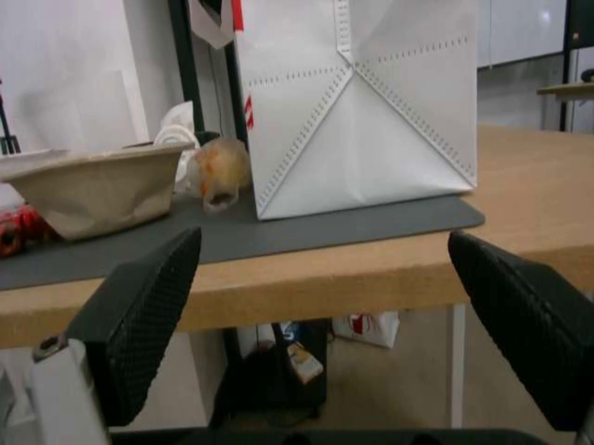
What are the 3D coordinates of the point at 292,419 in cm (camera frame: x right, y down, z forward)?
(-2.2, 53.6, 109.5)

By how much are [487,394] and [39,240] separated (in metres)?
1.28

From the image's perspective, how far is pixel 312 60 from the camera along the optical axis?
25.0 cm

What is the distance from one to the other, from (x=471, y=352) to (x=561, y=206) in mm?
1245

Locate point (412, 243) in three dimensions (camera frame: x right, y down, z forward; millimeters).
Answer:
(69, 9, 182)

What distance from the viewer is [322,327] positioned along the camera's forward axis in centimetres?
140.0

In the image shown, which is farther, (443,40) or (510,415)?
(510,415)

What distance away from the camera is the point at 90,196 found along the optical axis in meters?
0.32

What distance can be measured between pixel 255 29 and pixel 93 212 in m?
0.23

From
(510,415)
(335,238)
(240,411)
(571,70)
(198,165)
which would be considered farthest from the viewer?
(571,70)

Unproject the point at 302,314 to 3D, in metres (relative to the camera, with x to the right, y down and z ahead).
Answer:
(0.002, 0.039, 0.171)

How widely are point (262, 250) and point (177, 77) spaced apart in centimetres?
98.1

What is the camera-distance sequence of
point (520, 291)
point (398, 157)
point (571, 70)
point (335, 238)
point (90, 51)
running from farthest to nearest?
point (571, 70) > point (90, 51) > point (398, 157) > point (335, 238) > point (520, 291)

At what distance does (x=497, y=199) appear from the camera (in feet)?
0.72

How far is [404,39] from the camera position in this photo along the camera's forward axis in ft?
0.78

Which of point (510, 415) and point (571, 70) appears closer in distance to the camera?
point (510, 415)

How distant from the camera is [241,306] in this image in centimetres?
17.3

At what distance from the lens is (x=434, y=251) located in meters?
0.17

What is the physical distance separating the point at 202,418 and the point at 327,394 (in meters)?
0.46

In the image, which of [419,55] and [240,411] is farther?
[240,411]

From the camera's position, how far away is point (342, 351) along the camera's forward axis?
4.475ft

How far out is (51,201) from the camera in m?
0.31

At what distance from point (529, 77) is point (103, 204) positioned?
3.33m
